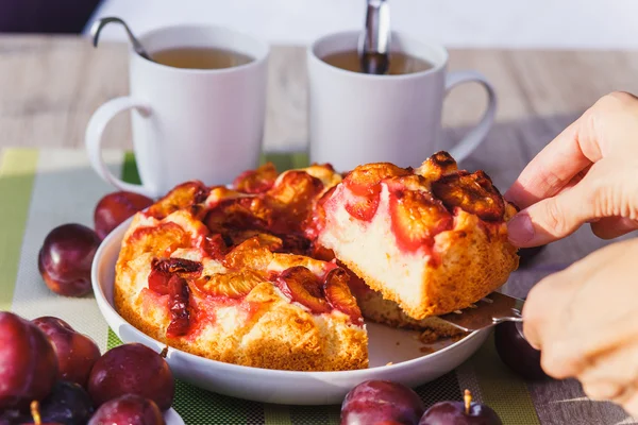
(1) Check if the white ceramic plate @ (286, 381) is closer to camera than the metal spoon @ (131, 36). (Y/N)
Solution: Y
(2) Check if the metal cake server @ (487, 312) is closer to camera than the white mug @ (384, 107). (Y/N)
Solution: Y
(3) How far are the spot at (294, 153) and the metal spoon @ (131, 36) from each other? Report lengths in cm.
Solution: Looks like 17.9 cm.
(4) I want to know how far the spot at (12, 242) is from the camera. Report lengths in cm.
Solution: Around 82.9 cm.
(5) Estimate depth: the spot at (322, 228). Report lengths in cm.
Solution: That's 74.2 cm.
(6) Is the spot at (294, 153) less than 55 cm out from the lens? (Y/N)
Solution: N
